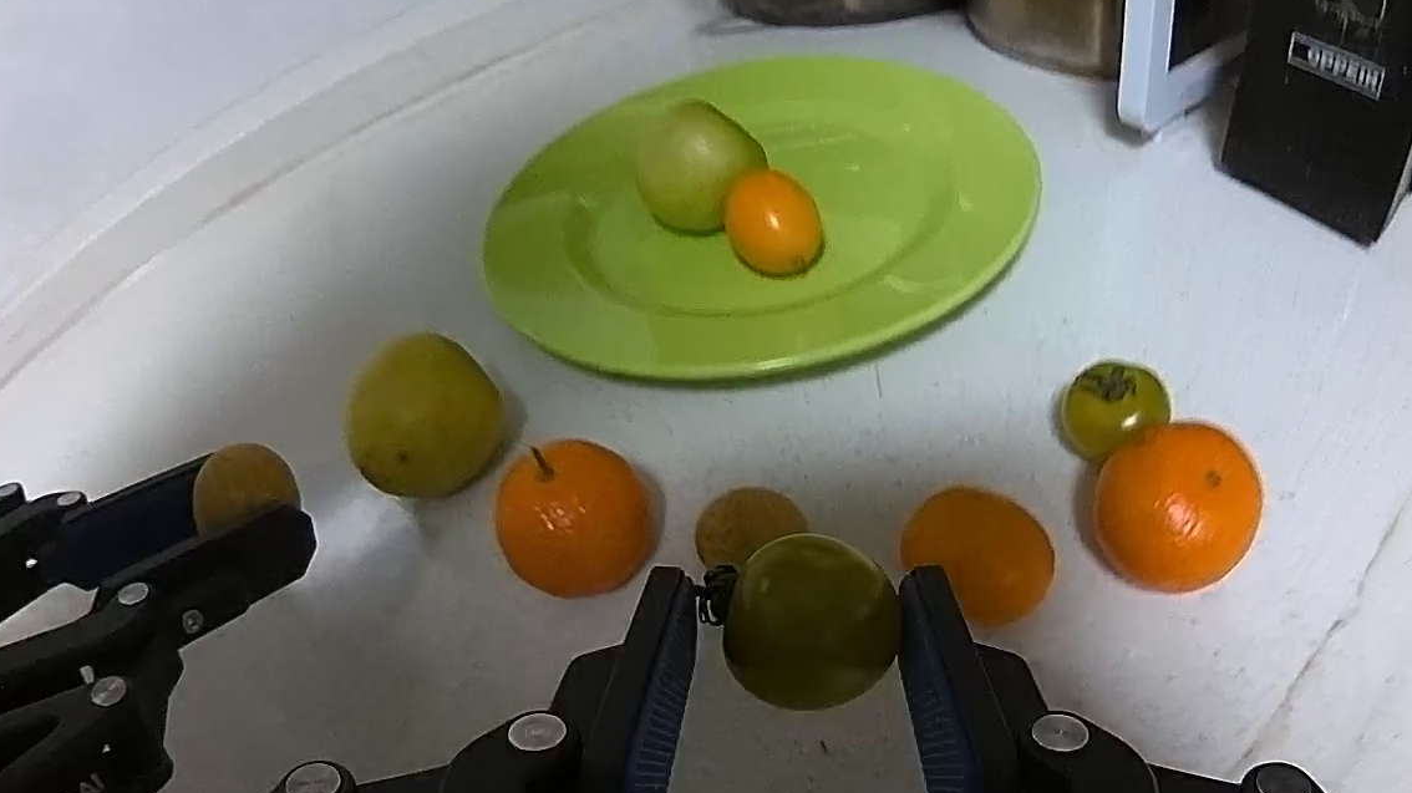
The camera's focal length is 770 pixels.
Q: Depth estimate for the dark green fruit, please. Measure in centimetres. Round it. Return JSON.
A: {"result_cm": 11}
Q: Ignore everything else; how wide is the dark green fruit? Measure in centimetres. Round it. Return JSON.
A: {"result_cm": 3}
